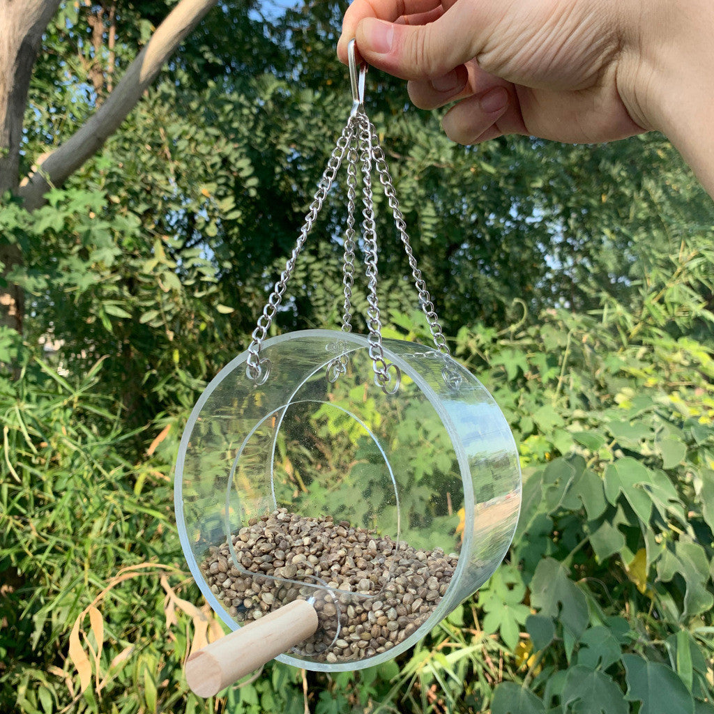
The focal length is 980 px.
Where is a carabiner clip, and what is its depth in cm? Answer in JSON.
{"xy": [356, 78], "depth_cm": 45.6}
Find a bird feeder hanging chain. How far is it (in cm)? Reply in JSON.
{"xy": [368, 157], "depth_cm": 45.7}
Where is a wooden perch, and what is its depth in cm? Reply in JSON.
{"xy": [249, 647], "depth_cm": 38.7}
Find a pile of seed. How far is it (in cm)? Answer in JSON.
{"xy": [335, 566], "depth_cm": 46.2}
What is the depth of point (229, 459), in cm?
48.7
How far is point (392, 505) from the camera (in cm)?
50.6
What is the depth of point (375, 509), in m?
0.508
